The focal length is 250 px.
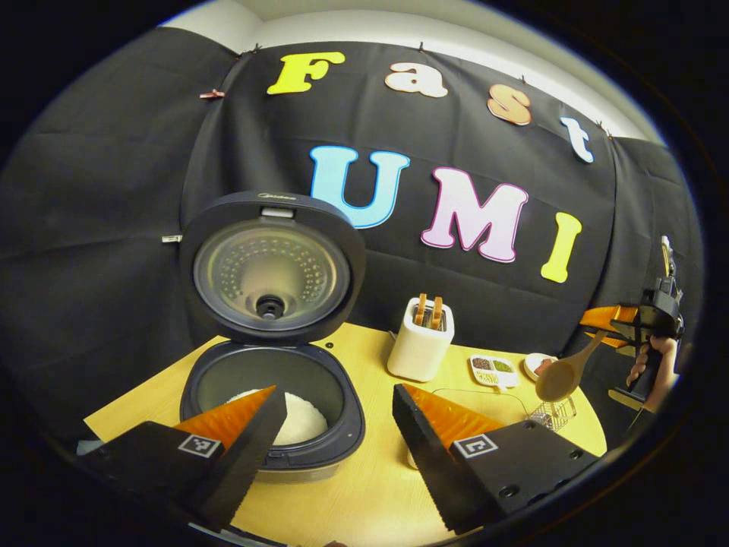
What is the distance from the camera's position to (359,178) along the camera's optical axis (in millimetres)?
760

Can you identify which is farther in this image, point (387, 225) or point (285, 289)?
point (387, 225)

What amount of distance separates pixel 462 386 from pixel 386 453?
12.36 inches

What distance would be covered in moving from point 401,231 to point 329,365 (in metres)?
0.580

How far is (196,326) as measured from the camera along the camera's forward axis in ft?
2.710

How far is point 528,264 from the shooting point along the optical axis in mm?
750

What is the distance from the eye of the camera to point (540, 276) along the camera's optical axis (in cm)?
75.0

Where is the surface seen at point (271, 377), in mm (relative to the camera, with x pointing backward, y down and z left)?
(-349, 197, 152)

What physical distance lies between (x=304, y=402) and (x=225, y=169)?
3.082ft

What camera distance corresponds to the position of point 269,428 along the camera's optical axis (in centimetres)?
9.6

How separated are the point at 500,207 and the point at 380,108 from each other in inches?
22.51

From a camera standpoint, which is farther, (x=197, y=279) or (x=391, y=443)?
(x=391, y=443)

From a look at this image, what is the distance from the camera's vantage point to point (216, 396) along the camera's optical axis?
258 millimetres

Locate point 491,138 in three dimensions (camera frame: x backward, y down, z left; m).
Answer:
(-0.645, -0.536, -0.464)

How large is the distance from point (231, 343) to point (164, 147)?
0.840 meters

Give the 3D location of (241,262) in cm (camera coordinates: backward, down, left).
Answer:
(-26.9, -1.6, 14.9)

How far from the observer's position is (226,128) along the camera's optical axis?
0.699 metres

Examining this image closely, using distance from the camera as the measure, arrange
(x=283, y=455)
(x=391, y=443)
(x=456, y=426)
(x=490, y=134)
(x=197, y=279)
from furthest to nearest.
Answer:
(x=490, y=134)
(x=391, y=443)
(x=197, y=279)
(x=283, y=455)
(x=456, y=426)

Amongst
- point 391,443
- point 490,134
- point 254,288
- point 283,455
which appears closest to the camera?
point 283,455

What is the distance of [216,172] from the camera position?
0.757 m

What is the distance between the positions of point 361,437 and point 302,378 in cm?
16.7

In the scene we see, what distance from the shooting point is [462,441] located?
0.216 ft

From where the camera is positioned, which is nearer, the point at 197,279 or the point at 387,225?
the point at 197,279
